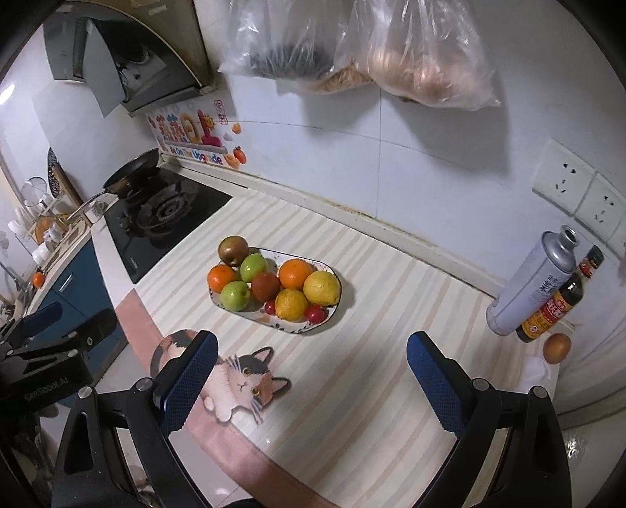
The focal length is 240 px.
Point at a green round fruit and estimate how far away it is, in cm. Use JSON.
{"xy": [255, 263], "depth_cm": 46.7}
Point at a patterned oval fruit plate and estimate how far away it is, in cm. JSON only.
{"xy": [255, 313], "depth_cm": 44.4}
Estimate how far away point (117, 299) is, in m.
0.52
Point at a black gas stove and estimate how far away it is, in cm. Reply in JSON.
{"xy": [146, 223], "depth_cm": 66.2}
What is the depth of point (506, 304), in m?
0.32
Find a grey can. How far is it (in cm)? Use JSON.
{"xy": [509, 306], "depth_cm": 31.0}
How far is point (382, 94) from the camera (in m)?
0.30
